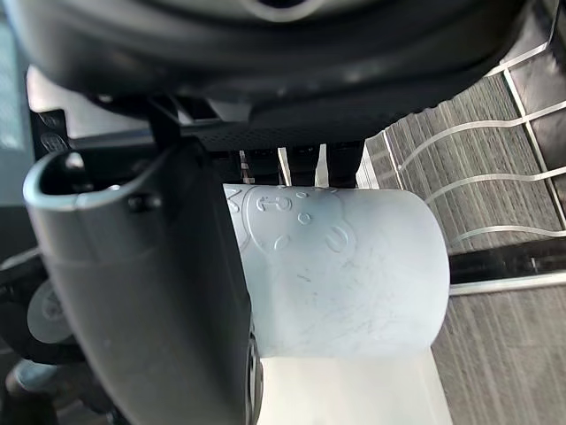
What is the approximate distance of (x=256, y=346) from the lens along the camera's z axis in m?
0.08

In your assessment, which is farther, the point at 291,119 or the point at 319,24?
the point at 291,119

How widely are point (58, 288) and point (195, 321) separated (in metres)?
0.02

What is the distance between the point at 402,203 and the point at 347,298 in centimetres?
4.0

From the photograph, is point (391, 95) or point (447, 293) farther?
point (447, 293)

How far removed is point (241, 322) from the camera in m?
0.07

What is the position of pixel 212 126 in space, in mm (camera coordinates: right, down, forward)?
(-18, -22, 65)

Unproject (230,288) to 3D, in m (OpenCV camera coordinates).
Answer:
(-0.013, 0.016, 0.060)

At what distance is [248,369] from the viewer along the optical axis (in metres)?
0.07

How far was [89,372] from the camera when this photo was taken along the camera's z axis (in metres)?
0.18

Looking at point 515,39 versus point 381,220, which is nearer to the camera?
point 515,39

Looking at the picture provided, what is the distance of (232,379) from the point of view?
0.06m

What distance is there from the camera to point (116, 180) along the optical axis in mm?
47

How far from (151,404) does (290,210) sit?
0.06 metres

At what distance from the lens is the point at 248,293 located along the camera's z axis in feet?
0.24

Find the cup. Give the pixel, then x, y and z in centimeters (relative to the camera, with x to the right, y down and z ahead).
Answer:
[345,274], at (1.8, 1.9, 8.5)

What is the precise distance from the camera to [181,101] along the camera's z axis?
5.1cm

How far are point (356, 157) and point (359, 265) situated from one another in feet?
0.13
